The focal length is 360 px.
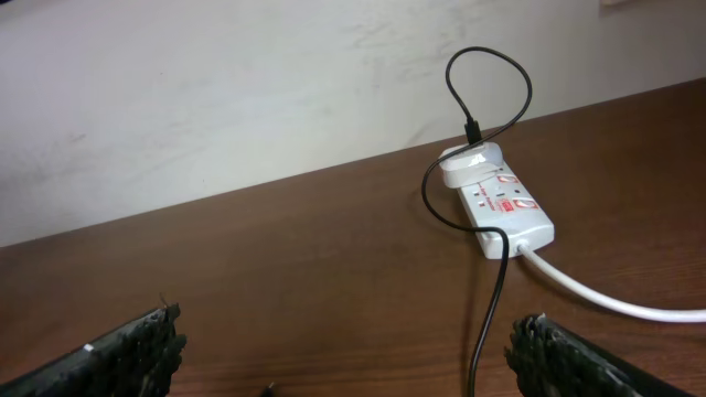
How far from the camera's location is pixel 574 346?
73 mm

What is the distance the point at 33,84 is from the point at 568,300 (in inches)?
31.93

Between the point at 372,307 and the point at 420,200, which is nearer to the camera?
the point at 372,307

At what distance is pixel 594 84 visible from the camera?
0.548m

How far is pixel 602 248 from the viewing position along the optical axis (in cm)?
31.3

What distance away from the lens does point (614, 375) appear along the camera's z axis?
0.204 feet

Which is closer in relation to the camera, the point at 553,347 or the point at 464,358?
the point at 553,347

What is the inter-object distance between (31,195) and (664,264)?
977 millimetres

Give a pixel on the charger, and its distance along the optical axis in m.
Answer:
(473, 165), 0.403 m

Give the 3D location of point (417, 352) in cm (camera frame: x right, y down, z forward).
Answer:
(5.3, 12.0, 27.7)

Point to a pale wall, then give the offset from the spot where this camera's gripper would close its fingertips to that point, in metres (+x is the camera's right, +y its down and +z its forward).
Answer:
[277, 78], offset (-0.115, -0.224, 0.472)

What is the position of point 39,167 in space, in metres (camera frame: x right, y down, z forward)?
(-0.585, -0.058, 0.667)

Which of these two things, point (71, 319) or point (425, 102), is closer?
point (71, 319)

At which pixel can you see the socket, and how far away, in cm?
(498, 204), 36.7 cm

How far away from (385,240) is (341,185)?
6.97 inches

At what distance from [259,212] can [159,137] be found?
0.786ft

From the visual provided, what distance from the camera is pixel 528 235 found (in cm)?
32.5

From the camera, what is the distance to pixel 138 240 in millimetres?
605

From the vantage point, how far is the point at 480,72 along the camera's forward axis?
54.9cm

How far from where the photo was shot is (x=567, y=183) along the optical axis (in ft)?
1.337
